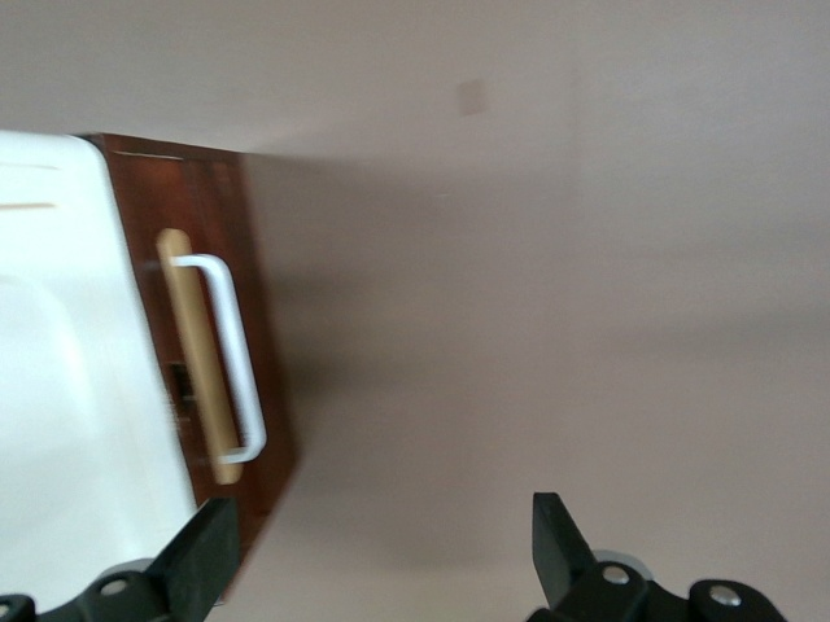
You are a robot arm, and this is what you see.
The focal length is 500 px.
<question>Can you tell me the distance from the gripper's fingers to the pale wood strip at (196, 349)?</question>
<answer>Estimated at 26.8 centimeters.</answer>
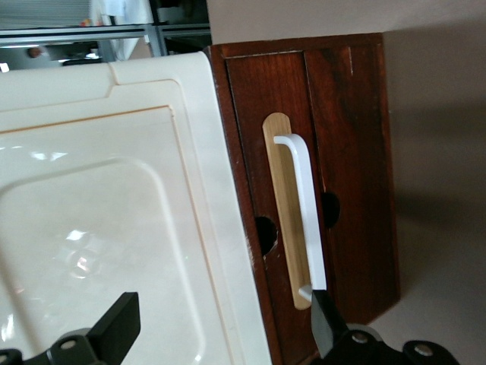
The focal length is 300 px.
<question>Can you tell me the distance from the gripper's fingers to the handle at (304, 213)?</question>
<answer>Estimated at 12.6 centimeters.</answer>
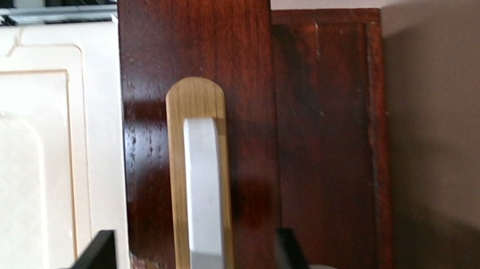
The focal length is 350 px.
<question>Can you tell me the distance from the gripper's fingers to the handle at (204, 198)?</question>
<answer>Estimated at 2.0 centimeters.</answer>
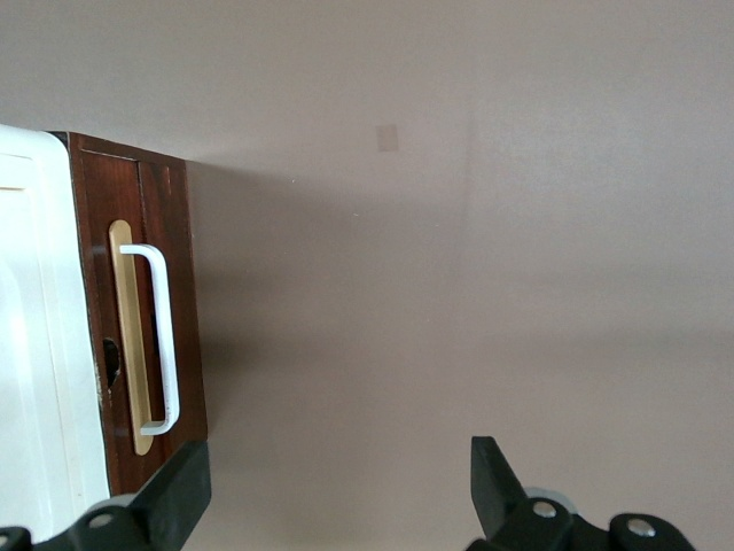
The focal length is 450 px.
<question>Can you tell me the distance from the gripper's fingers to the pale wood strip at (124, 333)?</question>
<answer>Estimated at 28.2 centimeters.</answer>
